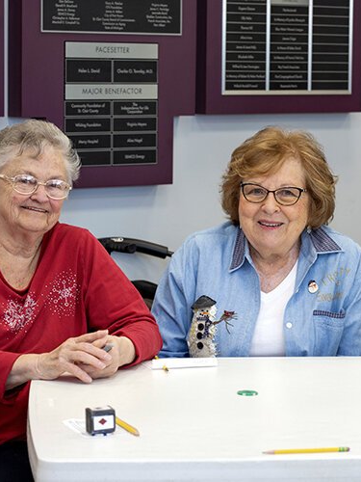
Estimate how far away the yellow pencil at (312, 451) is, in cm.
186.3
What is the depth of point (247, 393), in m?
2.238
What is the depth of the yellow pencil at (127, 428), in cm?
194.7
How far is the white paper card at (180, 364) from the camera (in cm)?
245.1
